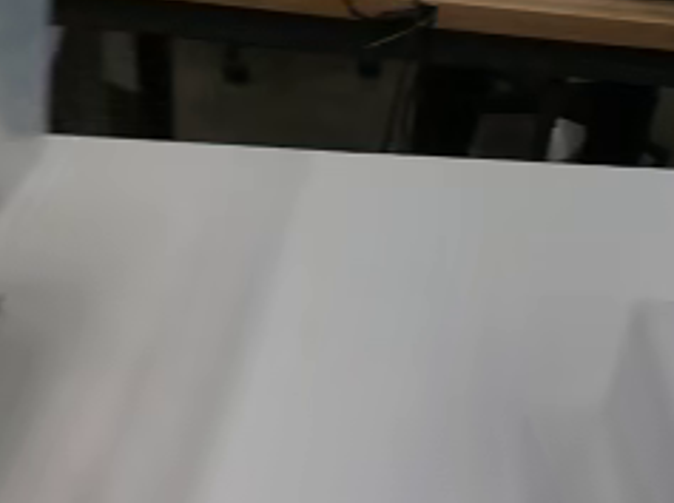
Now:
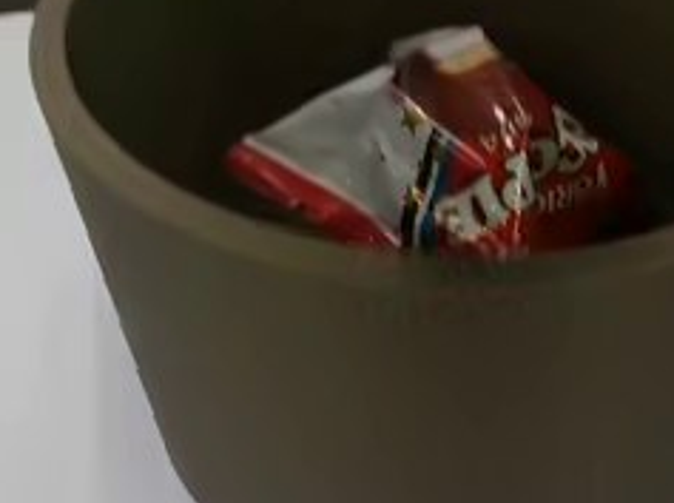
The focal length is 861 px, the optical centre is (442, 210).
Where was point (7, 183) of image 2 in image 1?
[457, 330]
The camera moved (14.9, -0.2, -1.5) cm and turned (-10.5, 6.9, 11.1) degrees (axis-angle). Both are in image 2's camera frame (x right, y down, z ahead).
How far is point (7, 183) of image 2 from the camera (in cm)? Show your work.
In image 1: (457, 330)
Lens distortion: small
Corrected for the turn = (457, 330) rotated by (10.5, -6.9, -11.1) degrees = (361, 177)
Shift in x = 361 - 7 = 354 px
Pixels from centre = 361 - 442 = -81 px
Depth = (focal length * move right - pixels from centre * move ahead) / shift = (861 * 14.9 - (-81) * (-1.5)) / 354 = (12828.9 - 121.5) / 354 = 12707.4 / 354 = 35.9 cm
